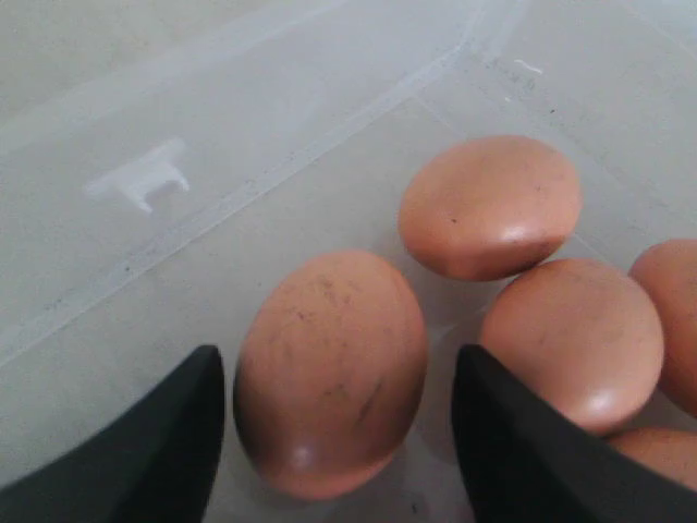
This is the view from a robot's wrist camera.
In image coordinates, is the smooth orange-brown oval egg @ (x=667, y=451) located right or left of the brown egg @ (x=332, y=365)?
Right.

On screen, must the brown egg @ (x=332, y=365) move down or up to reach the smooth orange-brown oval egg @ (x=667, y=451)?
Down.

